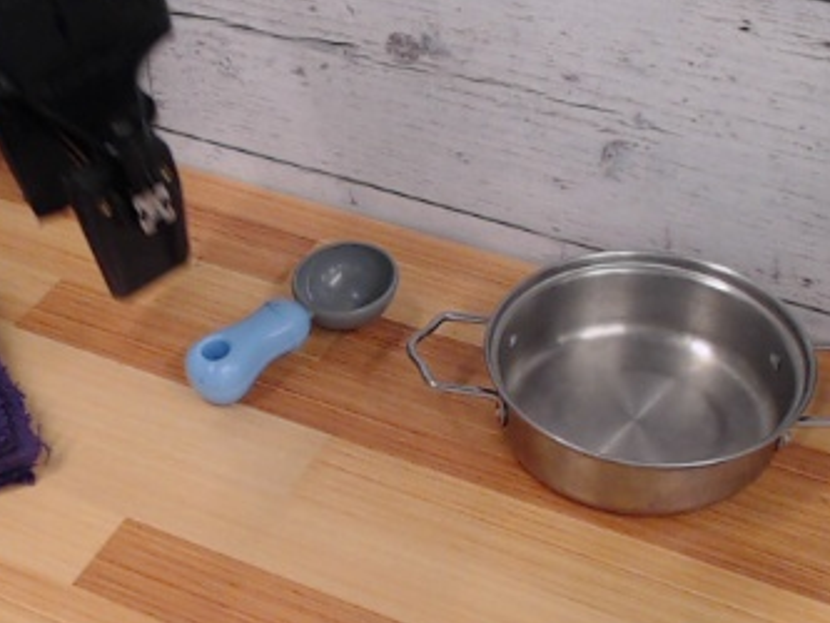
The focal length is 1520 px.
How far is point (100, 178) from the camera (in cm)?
41.6
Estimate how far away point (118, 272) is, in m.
0.44
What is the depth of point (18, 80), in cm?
42.2
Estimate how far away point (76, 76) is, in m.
0.42
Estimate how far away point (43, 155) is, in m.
0.48
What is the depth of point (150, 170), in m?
0.42
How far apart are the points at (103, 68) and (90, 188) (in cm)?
3.6
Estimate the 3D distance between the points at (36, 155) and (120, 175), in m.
0.08
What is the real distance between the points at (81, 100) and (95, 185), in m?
0.02
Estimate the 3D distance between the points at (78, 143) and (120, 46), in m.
0.03
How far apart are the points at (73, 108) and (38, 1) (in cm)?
2.9
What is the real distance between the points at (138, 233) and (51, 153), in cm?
6.0
